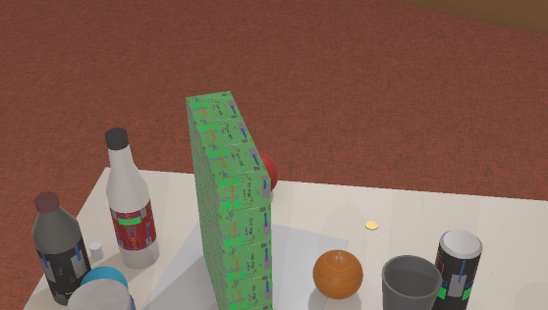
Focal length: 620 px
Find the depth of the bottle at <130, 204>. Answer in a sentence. The scene depth at the bottle at <130, 204> is 34.3 inches.
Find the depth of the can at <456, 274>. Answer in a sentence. The scene depth at the can at <456, 274> is 31.4 inches.
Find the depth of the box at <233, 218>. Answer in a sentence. The scene depth at the box at <233, 218> is 26.9 inches.
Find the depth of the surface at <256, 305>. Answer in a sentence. The scene depth at the surface at <256, 305> is 30.6 inches.
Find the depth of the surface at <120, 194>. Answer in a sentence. The scene depth at the surface at <120, 194> is 34.0 inches.
